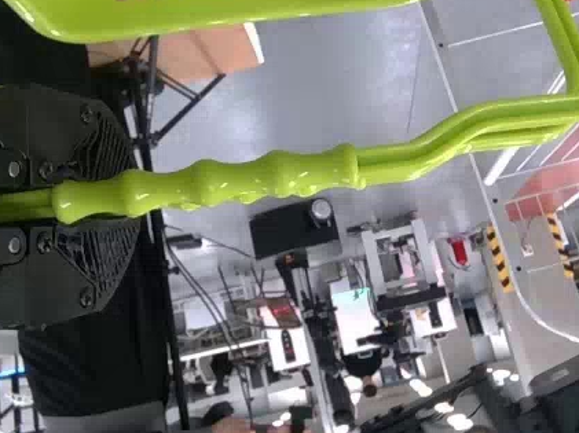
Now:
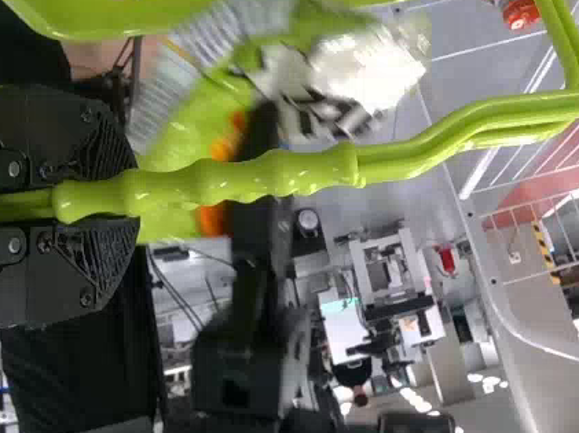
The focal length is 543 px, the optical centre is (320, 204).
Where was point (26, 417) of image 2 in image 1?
[43, 399]
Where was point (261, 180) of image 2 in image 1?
moved
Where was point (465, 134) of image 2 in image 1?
moved
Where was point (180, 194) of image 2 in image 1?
moved
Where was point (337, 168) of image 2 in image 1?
moved
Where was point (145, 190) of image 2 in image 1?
moved
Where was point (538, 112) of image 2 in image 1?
moved
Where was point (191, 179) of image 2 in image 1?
moved
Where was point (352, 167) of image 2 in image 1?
moved
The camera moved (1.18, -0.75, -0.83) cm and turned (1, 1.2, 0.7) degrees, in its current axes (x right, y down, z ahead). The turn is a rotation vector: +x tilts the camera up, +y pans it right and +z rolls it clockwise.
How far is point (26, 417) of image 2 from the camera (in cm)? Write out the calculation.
Match in image 1: (43, 399)
Lens distortion: small
Corrected for the turn = (43, 399) rotated by (-1, -1.2, -0.7) degrees = (29, 415)
Parallax in x = 29 − 26 = 3 px, too small to triangulate
Depth ≈ 119.7 cm
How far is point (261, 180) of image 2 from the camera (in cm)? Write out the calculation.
Match in image 1: it moved, so can't triangulate
Depth ≈ 15.2 cm
